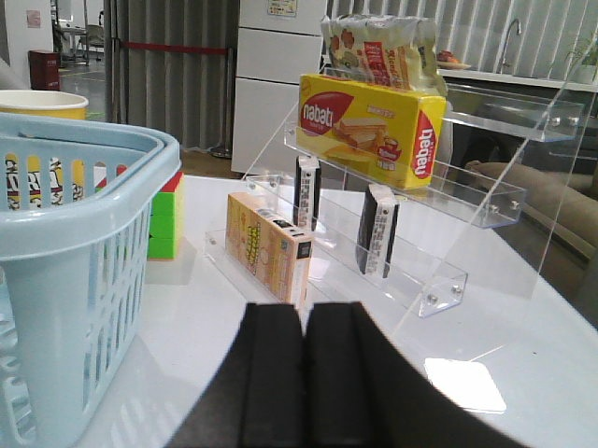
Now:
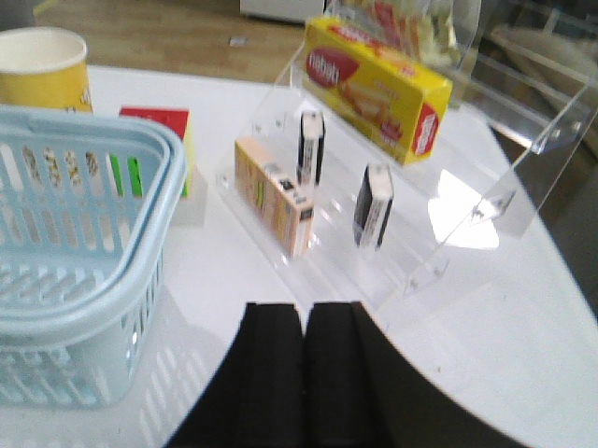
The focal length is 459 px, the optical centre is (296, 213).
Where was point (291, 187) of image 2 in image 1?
[288, 225]
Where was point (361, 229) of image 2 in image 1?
[366, 249]
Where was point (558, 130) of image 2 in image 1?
[556, 118]
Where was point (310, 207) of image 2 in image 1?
[308, 241]
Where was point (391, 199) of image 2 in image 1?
[396, 206]
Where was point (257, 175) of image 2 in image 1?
[250, 221]
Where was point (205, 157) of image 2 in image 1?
[194, 230]
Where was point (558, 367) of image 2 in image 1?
out of view
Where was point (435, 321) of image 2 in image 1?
[463, 371]
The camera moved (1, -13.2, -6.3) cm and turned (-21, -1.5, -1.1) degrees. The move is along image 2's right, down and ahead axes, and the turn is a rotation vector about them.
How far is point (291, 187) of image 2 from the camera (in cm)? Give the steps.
Same point in image 1: (288, 225)
Lens distortion: small
Without the rotation = (288, 225) rotated by (21, 1.5, 1.1) degrees = (301, 50)
Parallax in y = 50 - 187 = -137 px
Pixels from centre = 50 - 213 = -163 px
Depth = (focal length * move down - pixels from centre * move ahead) / parallax = (459 * (-13.2) - (-163) * (-6.3)) / (-137) = (-6058.8 - 1026.9) / (-137) = -7085.7 / (-137) = 51.7 cm
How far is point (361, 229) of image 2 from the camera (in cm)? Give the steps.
Same point in image 1: (366, 249)
Lens distortion: small
Without the rotation = (366, 249) rotated by (21, 1.5, 1.1) degrees = (382, 78)
Parallax in y = 78 - 229 = -151 px
Pixels from centre = 78 - 213 = -135 px
Depth = (focal length * move down - pixels from centre * move ahead) / parallax = (459 * (-13.2) - (-135) * (-6.3)) / (-151) = (-6058.8 - 850.5) / (-151) = -6909.3 / (-151) = 45.8 cm
